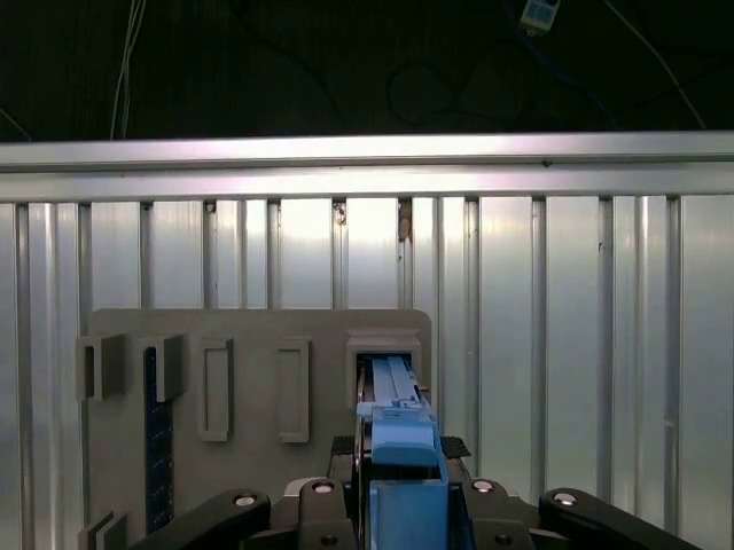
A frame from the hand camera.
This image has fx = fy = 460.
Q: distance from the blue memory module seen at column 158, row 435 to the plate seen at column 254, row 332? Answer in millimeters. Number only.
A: 78
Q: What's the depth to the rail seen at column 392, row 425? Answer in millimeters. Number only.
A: 136
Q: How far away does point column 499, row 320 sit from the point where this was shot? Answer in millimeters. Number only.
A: 274
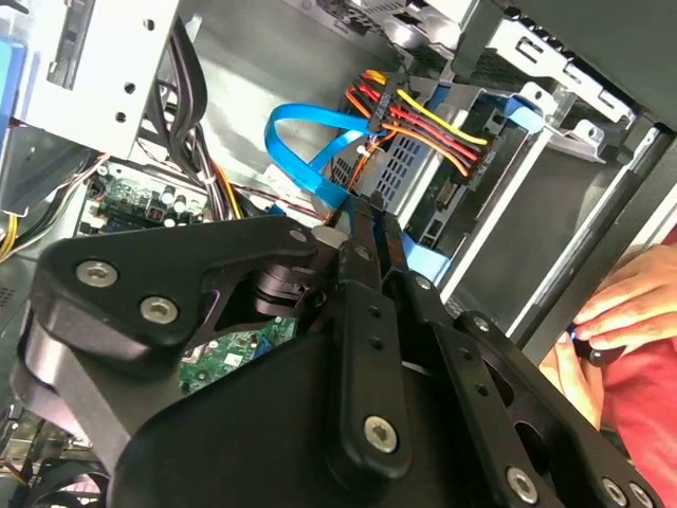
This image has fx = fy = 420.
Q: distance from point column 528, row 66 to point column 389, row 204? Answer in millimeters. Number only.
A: 87
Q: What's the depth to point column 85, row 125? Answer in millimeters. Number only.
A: 135
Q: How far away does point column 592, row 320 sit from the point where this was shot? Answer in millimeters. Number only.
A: 429
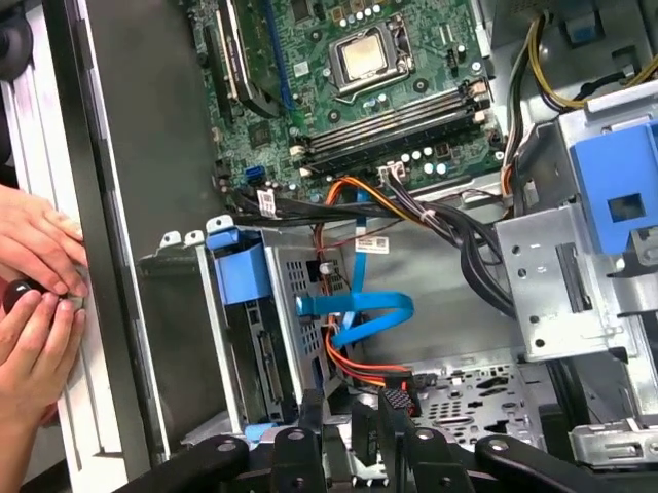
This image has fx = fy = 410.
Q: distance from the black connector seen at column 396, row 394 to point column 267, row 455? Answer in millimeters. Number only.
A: 70
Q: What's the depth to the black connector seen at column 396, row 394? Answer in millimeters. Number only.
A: 164
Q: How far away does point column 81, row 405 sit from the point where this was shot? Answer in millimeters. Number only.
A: 475
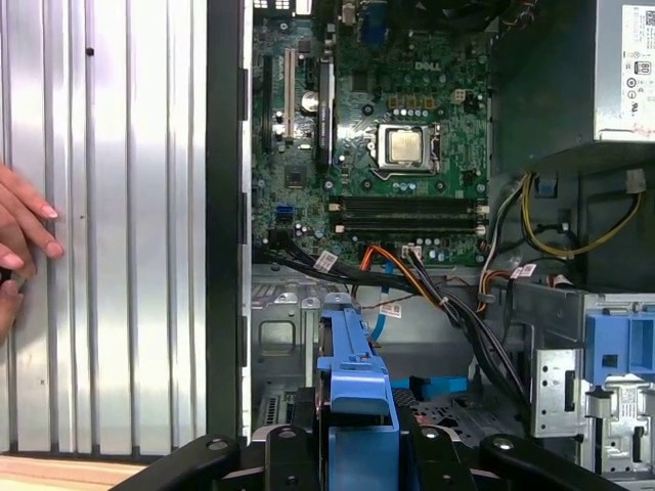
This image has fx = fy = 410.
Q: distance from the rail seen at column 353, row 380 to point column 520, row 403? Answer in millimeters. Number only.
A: 231
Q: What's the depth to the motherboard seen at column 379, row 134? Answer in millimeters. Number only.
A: 406
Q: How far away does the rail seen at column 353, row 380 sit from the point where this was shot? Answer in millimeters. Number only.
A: 129
